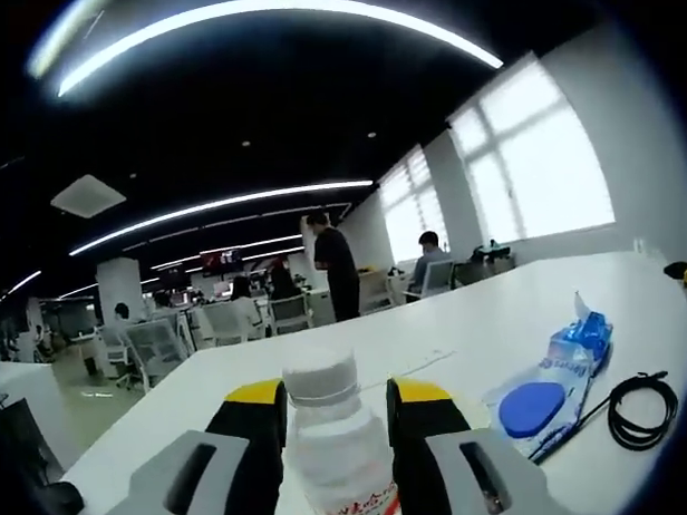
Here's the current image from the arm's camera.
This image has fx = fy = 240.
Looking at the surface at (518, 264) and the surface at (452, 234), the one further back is the surface at (452, 234).
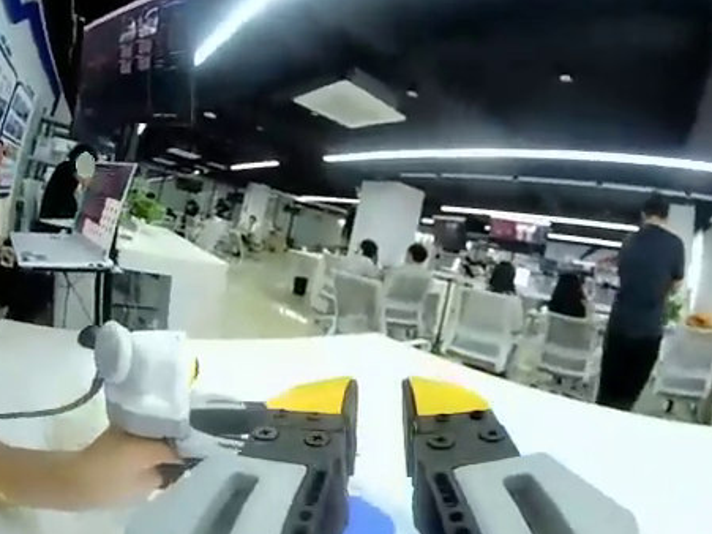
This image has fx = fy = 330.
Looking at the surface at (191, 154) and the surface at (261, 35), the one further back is the surface at (191, 154).
